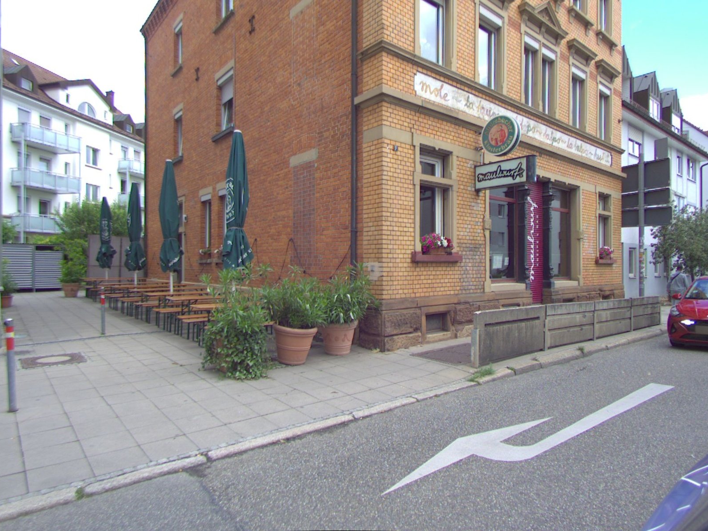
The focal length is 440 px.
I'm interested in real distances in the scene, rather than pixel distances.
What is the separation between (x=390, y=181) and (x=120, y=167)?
40869 millimetres

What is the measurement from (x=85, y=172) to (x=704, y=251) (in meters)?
43.6

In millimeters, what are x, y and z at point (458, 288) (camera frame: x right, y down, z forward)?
(2129, 453, 9042)

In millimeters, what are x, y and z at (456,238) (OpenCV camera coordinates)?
(2084, -531, 8970)

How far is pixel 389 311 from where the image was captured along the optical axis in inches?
302

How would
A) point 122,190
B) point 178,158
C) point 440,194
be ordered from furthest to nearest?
point 122,190, point 178,158, point 440,194

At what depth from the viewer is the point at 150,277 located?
54.3 ft

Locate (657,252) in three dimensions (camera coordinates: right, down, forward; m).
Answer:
(13.58, -0.59, 20.04)

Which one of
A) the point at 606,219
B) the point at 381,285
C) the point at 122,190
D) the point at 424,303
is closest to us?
the point at 381,285

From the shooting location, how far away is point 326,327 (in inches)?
289

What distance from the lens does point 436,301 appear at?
27.9ft

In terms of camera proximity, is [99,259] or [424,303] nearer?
[424,303]

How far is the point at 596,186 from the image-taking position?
44.1 ft

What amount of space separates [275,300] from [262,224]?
4.65m

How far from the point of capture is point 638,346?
29.4 feet

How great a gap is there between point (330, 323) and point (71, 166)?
37902 mm

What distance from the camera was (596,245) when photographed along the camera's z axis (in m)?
13.5

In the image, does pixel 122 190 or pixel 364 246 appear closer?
pixel 364 246

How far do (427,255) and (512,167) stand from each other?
2.50 meters

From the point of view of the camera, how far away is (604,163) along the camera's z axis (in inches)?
533

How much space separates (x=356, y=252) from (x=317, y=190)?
1.81 m

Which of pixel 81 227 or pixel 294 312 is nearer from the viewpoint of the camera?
pixel 294 312

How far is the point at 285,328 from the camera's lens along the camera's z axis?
6543mm
